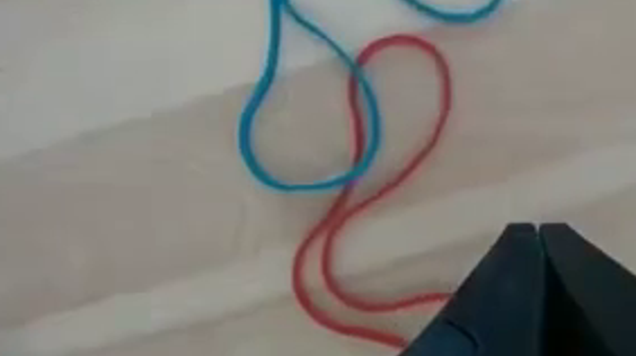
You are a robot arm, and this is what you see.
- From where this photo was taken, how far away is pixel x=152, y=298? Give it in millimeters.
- about 217 mm
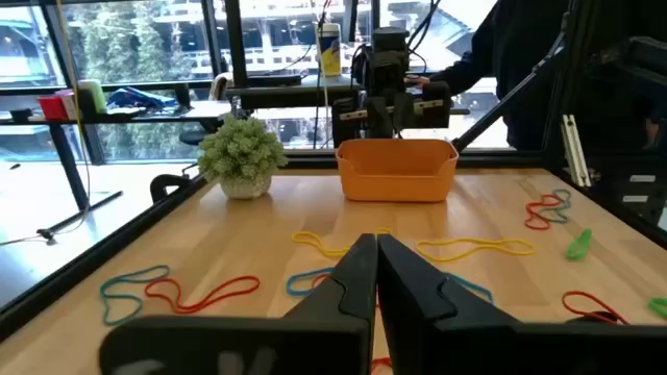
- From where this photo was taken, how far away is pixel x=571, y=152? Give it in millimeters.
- about 644 mm
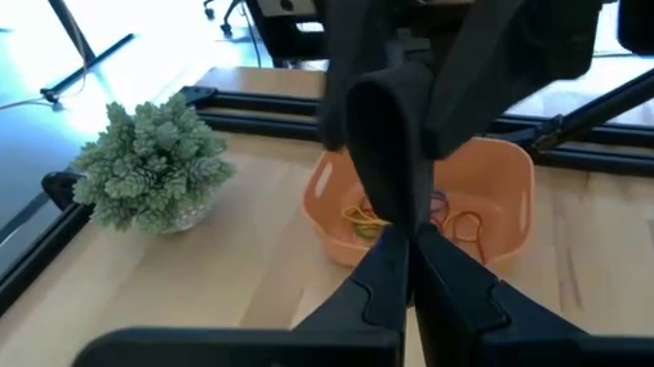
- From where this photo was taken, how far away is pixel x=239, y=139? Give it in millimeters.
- about 593 mm
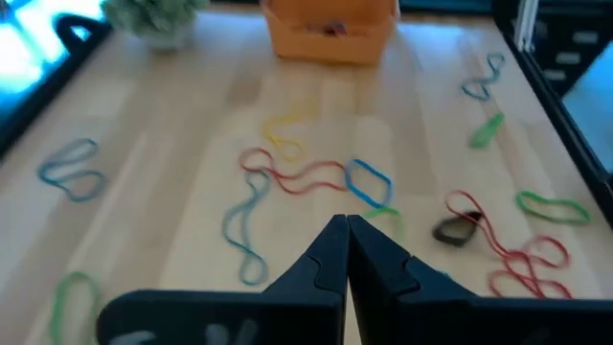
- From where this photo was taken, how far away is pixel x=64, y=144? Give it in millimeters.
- about 389 mm
